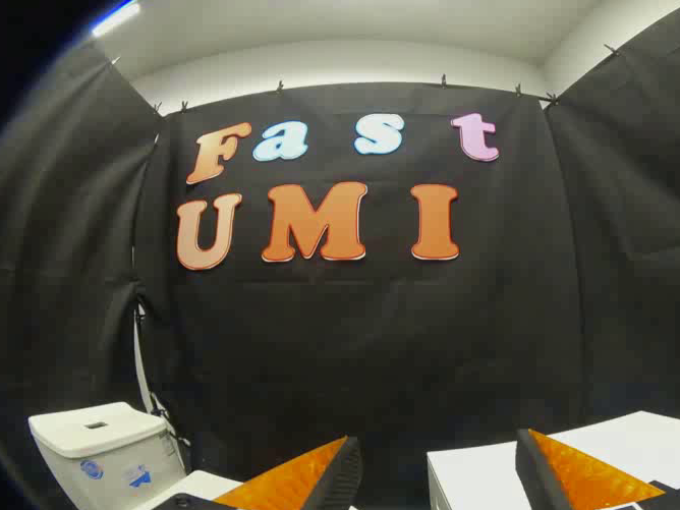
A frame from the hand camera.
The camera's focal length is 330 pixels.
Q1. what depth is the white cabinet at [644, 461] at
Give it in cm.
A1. 23cm

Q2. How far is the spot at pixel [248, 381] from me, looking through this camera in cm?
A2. 119cm

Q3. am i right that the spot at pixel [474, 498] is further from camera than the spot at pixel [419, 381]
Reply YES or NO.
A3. NO

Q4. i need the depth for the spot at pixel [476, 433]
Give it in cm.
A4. 98cm

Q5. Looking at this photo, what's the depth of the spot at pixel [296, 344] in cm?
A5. 117cm

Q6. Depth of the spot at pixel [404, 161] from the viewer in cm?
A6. 128cm

